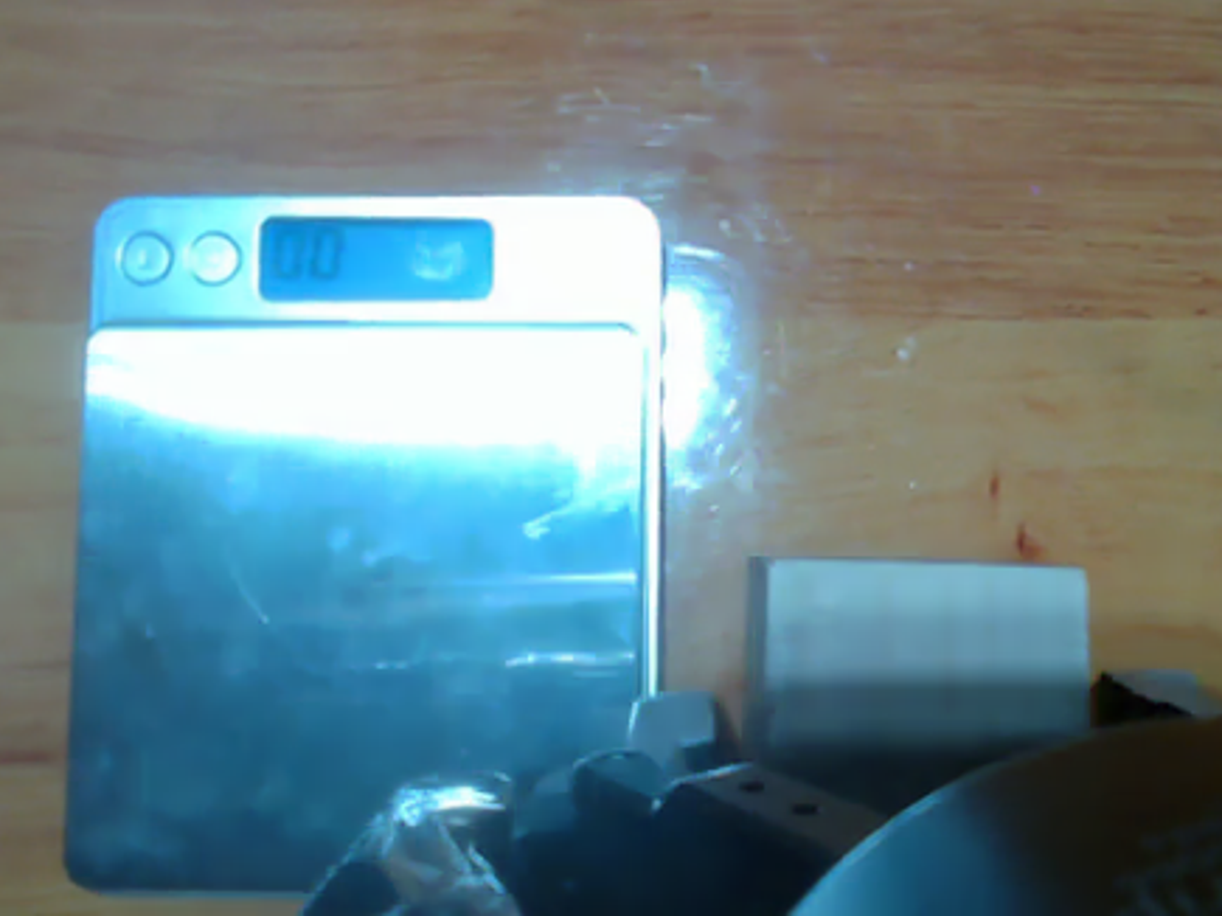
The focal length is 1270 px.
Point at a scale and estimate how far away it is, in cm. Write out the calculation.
Location: (372, 377)
Opposite edges: (80, 541), (659, 547)
Size in pixels = sqrt((659 - 80)**2 + (547 - 541)**2) = 579 px
True size ~ 12.1 cm
Distance = focal length * true size / size in pixels = 1270 * 12.1 / 579 = 26.5 cm
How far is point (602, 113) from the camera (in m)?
0.286
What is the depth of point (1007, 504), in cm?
28.0
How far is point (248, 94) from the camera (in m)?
0.287
